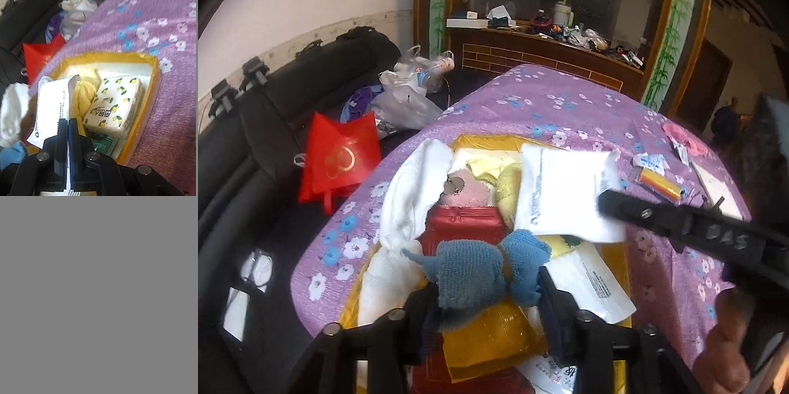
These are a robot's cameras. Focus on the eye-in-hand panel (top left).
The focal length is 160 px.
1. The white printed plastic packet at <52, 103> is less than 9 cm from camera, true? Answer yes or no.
No
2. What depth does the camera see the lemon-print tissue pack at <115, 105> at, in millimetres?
Approx. 183 mm
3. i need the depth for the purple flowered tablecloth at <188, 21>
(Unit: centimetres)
Approx. 22.8 cm
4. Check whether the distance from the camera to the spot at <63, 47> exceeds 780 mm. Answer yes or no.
No
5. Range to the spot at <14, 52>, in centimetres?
Approx. 99.3 cm
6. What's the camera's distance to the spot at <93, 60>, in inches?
Approx. 10.6 in
